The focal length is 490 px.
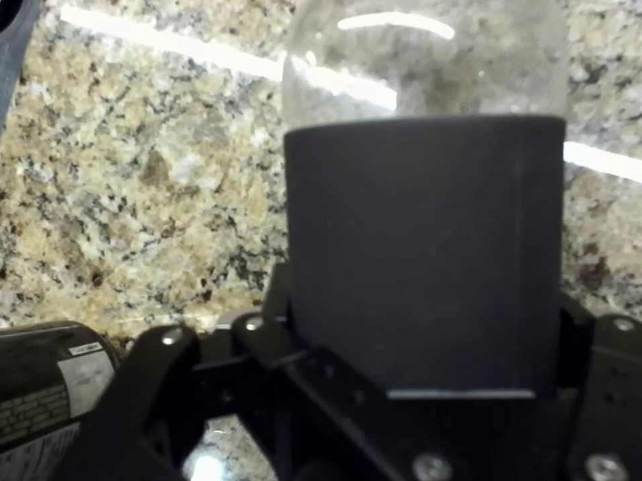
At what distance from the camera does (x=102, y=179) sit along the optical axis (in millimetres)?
242

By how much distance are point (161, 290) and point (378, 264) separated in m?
0.153

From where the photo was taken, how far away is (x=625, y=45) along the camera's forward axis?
7.21 inches

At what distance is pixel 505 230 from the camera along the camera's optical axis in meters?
0.106

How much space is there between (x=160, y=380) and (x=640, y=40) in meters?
0.199

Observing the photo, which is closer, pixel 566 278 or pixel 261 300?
pixel 566 278

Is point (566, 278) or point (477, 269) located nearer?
point (477, 269)

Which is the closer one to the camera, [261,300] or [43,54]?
[261,300]

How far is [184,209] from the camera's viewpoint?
0.753 feet

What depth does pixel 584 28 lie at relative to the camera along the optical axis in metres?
0.187

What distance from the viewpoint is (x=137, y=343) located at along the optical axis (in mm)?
110

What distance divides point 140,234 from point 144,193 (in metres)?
0.020

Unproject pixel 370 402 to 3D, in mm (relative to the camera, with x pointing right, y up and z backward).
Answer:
(9, -28, -86)

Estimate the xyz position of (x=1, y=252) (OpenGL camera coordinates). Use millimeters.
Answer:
(-169, -7, -258)

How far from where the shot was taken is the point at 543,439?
0.284 feet

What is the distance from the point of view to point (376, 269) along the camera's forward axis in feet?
0.355

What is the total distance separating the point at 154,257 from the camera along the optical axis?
0.233 metres

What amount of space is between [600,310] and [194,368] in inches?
5.88

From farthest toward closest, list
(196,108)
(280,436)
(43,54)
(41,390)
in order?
(43,54)
(196,108)
(41,390)
(280,436)

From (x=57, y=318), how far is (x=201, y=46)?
153mm

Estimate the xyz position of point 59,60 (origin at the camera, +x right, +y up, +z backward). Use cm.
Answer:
(-13.6, 9.4, -25.3)

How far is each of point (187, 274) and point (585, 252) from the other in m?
0.167

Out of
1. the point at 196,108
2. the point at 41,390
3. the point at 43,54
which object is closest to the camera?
the point at 41,390
